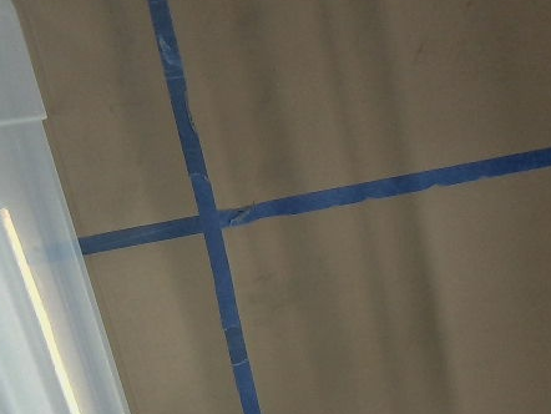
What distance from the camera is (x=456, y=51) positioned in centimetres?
29.6

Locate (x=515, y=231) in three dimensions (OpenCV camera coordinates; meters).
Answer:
(0.130, 0.013, 0.313)

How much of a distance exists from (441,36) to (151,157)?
0.527ft

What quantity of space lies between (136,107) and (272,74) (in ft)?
0.236

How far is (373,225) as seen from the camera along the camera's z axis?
1.030 ft

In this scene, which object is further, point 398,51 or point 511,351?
point 511,351

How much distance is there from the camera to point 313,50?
29.7cm

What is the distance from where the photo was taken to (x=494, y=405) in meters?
0.333

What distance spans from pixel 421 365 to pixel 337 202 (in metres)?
0.108

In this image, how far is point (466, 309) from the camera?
32.2 cm

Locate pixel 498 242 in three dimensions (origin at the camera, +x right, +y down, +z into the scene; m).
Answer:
(0.121, 0.019, 0.314)

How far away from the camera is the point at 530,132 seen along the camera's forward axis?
0.994 feet

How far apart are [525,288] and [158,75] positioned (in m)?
0.228

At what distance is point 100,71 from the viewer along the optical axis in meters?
0.300

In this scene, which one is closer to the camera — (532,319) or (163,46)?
(163,46)

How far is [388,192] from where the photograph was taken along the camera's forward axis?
0.310m

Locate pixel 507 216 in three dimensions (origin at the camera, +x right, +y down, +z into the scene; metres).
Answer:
(0.125, 0.005, 0.312)

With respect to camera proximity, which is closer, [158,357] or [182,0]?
[182,0]

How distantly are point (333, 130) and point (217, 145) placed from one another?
0.200 feet

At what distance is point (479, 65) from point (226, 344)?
0.662 ft

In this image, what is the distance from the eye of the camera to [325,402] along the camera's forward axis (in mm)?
334
